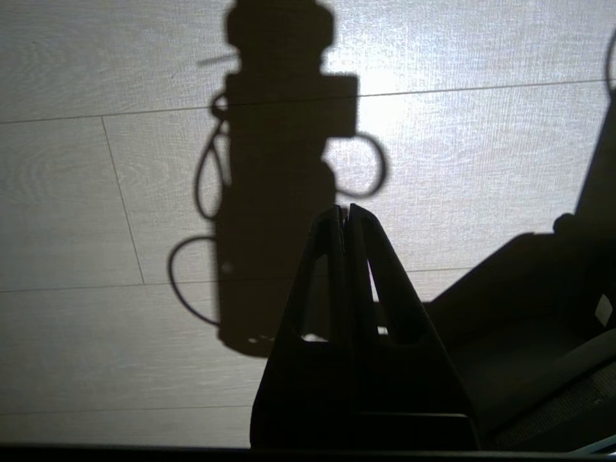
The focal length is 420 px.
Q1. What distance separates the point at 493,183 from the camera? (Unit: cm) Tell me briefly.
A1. About 45 cm.

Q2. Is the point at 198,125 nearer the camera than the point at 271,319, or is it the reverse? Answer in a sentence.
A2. It looks like the point at 198,125 is nearer.

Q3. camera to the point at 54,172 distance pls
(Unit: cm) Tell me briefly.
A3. 45 cm from the camera.

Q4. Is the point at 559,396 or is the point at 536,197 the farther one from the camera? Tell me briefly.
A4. Looks like the point at 536,197.

